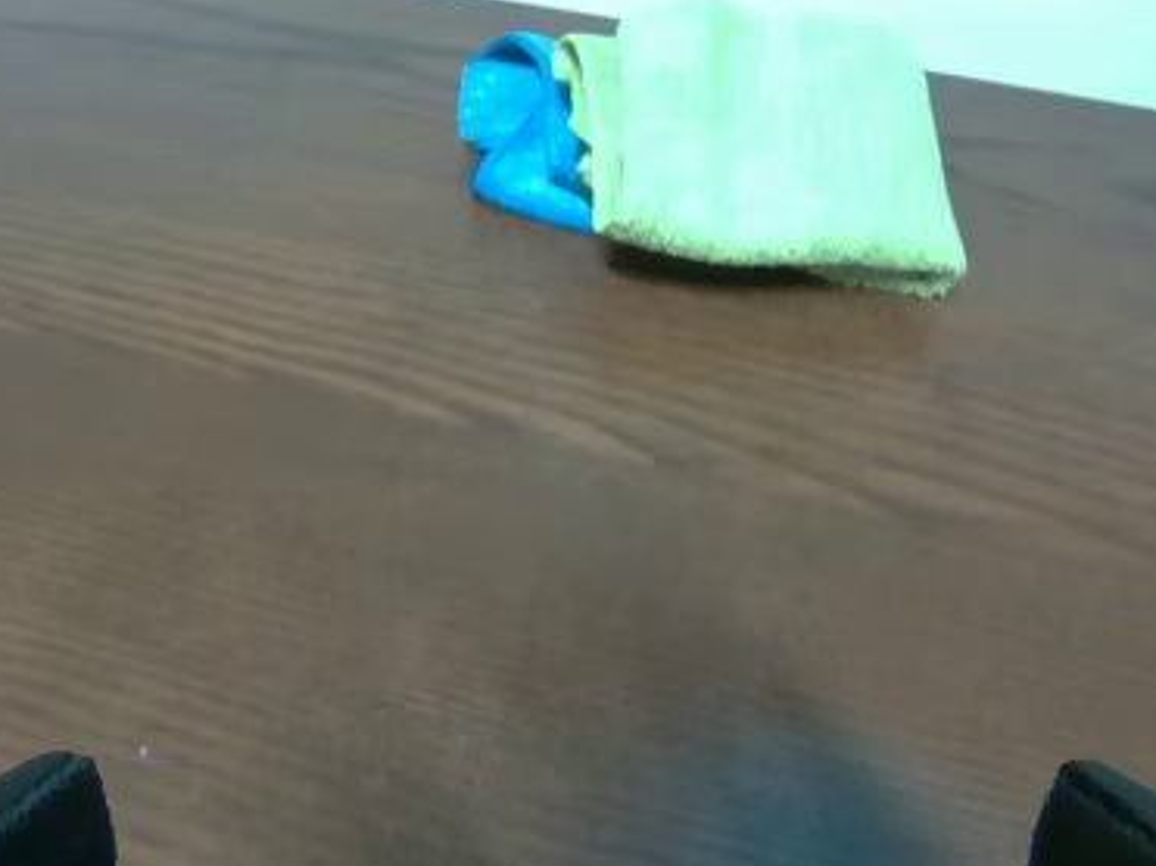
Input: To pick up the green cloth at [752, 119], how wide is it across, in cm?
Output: 14.5 centimetres.
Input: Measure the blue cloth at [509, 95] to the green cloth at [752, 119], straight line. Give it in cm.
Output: 10.8 centimetres.
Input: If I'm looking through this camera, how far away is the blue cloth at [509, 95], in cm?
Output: 42.7 centimetres.
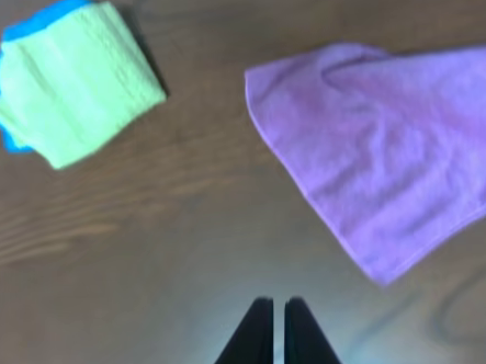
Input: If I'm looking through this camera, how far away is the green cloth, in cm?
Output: 37.3 centimetres.
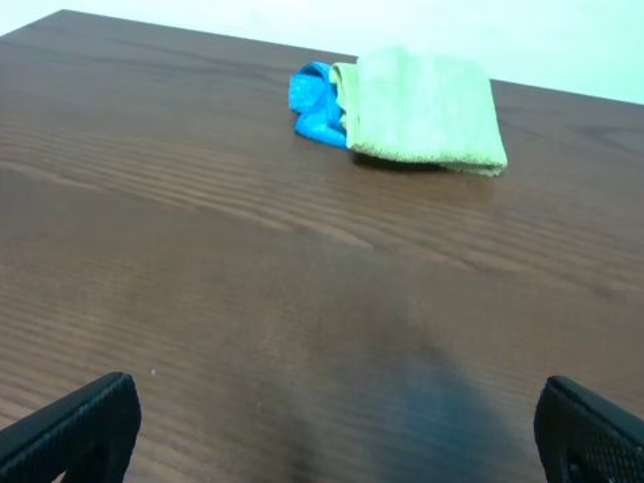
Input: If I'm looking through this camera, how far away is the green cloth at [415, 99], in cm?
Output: 38.1 centimetres.
